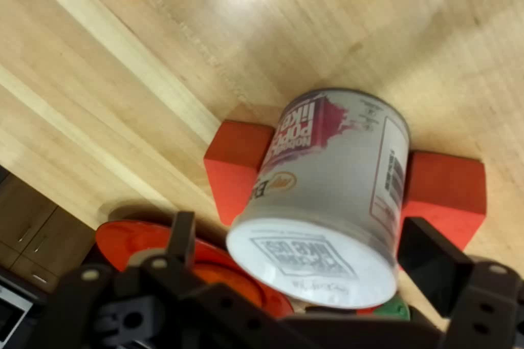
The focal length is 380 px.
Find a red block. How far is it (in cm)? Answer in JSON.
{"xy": [236, 150], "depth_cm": 24.2}
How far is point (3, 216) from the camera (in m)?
2.842
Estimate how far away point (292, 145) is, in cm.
19.1
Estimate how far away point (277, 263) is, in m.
0.188
